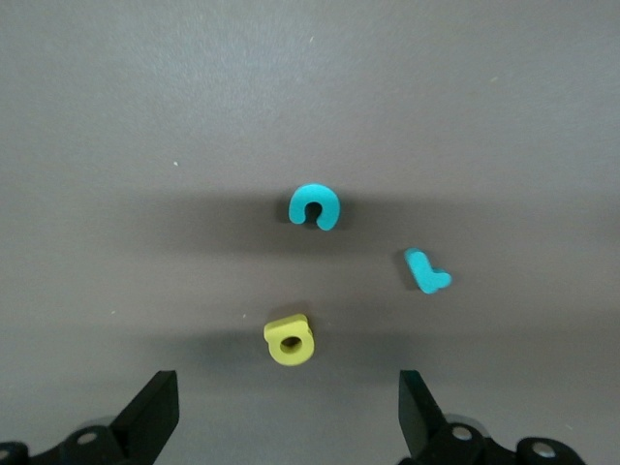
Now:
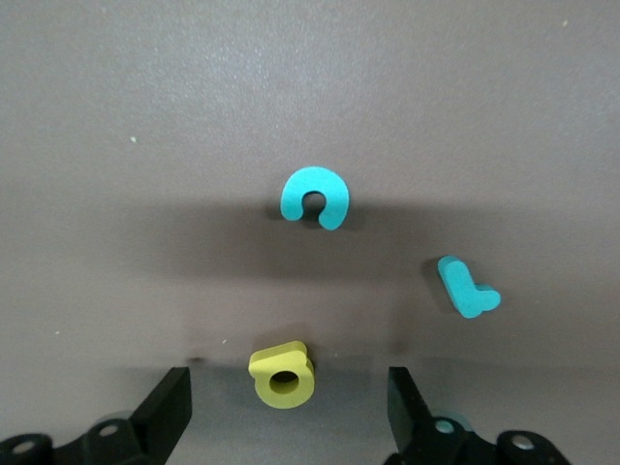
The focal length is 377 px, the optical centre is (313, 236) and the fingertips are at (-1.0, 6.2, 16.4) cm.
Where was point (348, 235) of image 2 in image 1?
[338, 233]
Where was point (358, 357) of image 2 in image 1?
[346, 325]
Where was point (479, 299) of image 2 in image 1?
[435, 280]
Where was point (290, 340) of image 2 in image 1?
[294, 313]
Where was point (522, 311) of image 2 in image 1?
[468, 288]
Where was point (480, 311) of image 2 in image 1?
[436, 288]
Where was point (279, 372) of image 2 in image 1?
[287, 337]
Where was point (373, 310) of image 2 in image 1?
[357, 289]
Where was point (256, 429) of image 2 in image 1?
[268, 382]
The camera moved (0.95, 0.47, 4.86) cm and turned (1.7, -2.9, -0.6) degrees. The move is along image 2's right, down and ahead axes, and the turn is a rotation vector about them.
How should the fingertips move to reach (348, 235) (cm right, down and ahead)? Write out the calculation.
Match in image 1: (338, 233)
Lens distortion: small, but there's too little parallax to triangulate reliably
Estimated depth ≈ 14.7 cm
Right of the camera = (x - centre x) * depth / focal length = (348 - 313) * 14.7 / 377 = 1.4 cm
Down from the camera = (y - centre y) * depth / focal length = (235 - 236) * 14.7 / 377 = 0.0 cm
From the fingertips = (right, down, depth) - fingertips = (1.4, 0.0, 14.7) - (-1.0, 6.2, 16.4) = (2.4, -6.2, -1.7) cm
Between the fingers? no
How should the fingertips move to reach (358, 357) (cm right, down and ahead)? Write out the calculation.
Match in image 1: (346, 325)
Lens distortion: small
Without the rotation = (346, 325) rotated by (-1.7, 2.9, 0.6) degrees = (365, 338)
Shift in y = 338 - 357 = -19 px
Pixels from centre = 338 - 236 = 102 px
Depth = (focal length * move down - pixels from centre * move ahead) / shift = (377 * 0.47 - 102 * 4.86) / (-19) = (177.19 - 495.72) / (-19) = -318.53 / (-19) = 16.8 cm
Right of the camera = (x - centre x) * depth / focal length = (358 - 313) * 16.8 / 377 = 2.0 cm
Down from the camera = (y - centre y) * depth / focal length = (357 - 236) * 16.8 / 377 = 5.4 cm
From the fingertips = (right, down, depth) - fingertips = (2.0, 5.4, 16.8) - (-1.0, 6.2, 16.4) = (3.0, -0.8, 0.4) cm
Between the fingers? maybe
